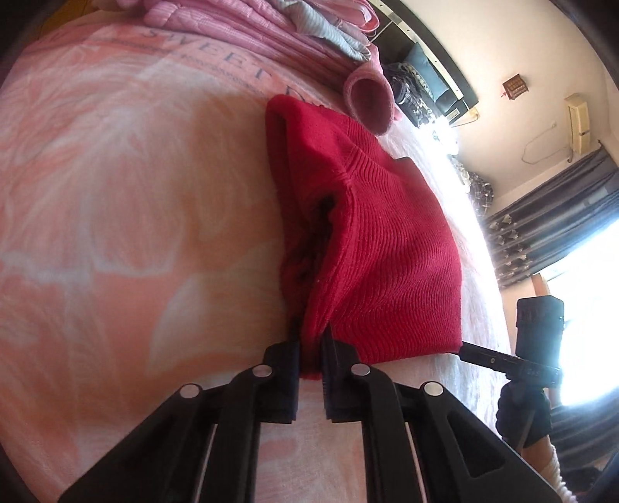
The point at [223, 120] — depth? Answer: Roughly 13.9cm
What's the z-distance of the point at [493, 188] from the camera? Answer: Roughly 210.6cm
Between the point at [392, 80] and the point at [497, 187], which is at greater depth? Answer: The point at [497, 187]
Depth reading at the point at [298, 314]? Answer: Roughly 11.9cm
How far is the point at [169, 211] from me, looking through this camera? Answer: Roughly 9.5cm
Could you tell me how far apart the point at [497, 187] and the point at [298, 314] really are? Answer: Roughly 315.8cm
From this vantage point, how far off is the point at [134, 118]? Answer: Roughly 9.3cm
